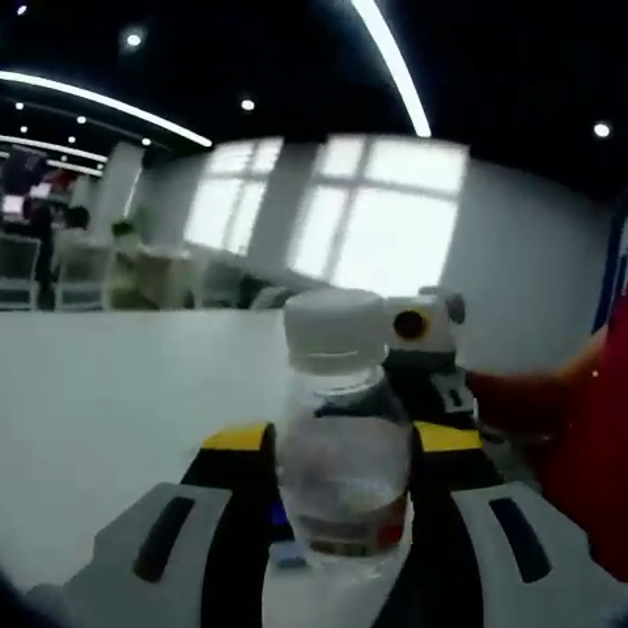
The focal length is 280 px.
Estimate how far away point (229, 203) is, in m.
3.593
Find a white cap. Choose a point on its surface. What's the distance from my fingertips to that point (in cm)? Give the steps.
Where the fingertips would meet: pixel (332, 415), depth ≈ 12.4 cm
White cap: pixel (334, 326), depth ≈ 8.3 cm
Ahead = object depth - fingertip depth = 8.3 - 12.4 = -4.1 cm
Right of the fingertips ≈ 0.2 cm
Down from the fingertips ≈ -4.5 cm
Total distance = sqrt(ahead^2 + right^2 + down^2) = sqrt((-4.1)^2 + 0.2^2 + (-4.5)^2) = 6.1 cm
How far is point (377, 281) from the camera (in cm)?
270.8
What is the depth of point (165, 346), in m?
0.760
